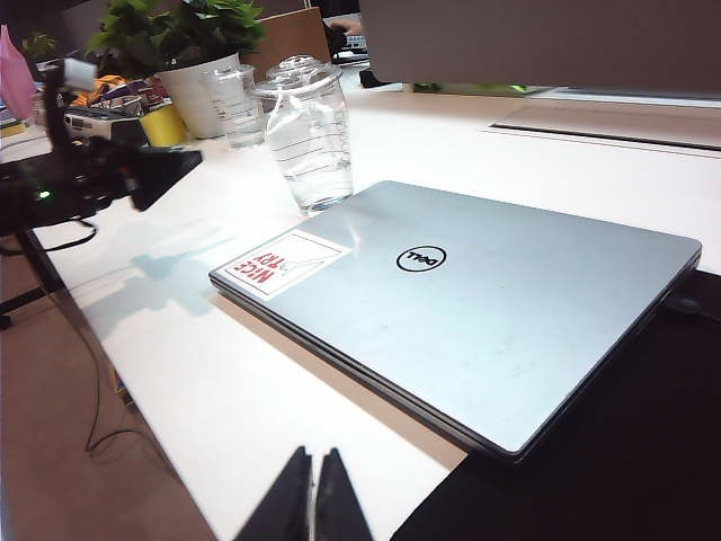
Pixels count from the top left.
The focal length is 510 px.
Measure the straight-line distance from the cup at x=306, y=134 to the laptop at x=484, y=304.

0.276 m

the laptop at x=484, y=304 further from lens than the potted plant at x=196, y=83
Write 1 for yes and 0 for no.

0

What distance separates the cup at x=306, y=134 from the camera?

0.518 m

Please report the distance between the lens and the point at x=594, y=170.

0.539 m

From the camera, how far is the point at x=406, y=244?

0.438 m

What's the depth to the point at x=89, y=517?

1.177 m

